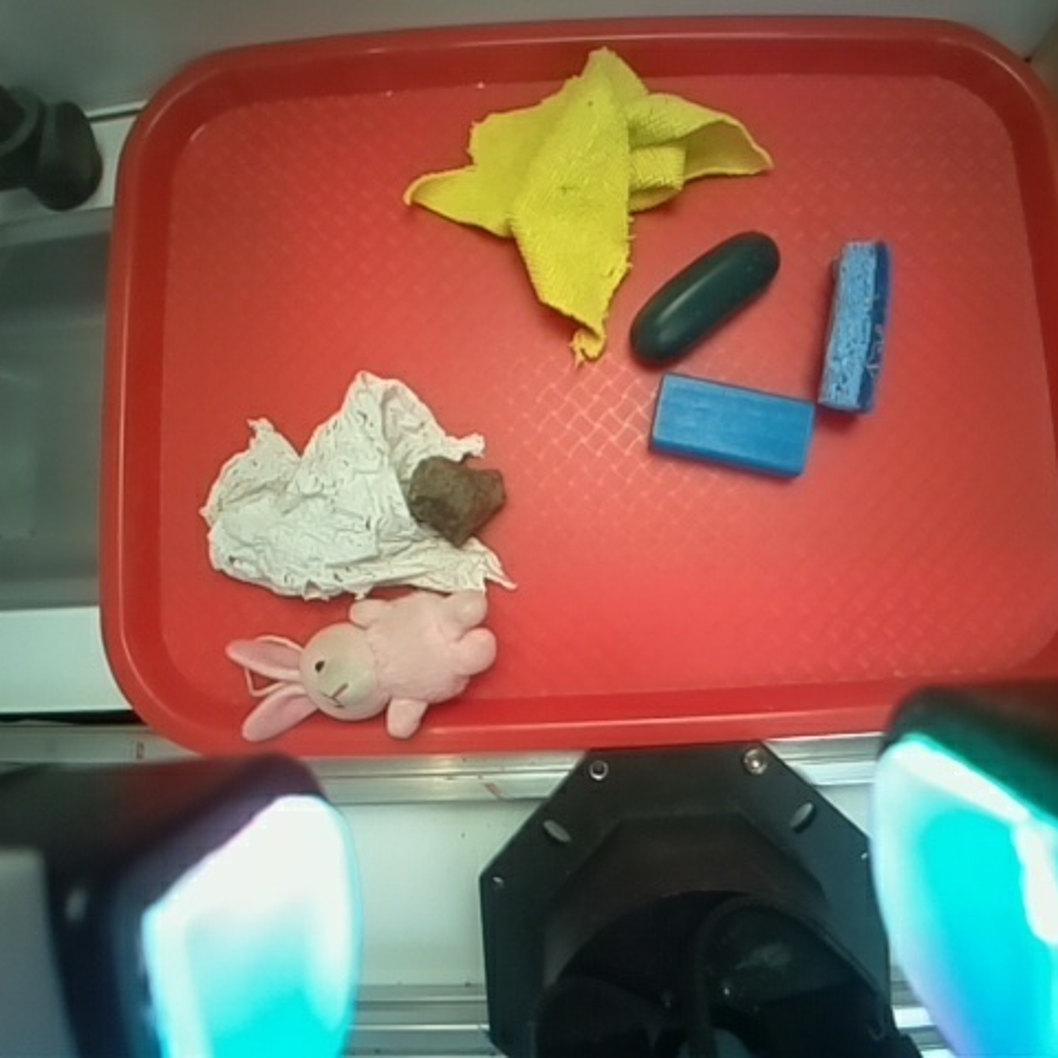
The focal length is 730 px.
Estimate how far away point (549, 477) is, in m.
0.295
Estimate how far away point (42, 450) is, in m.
0.297
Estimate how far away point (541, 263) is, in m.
0.279
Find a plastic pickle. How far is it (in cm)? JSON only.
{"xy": [706, 296], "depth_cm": 28.5}
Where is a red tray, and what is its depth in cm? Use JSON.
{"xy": [942, 552], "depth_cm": 29.5}
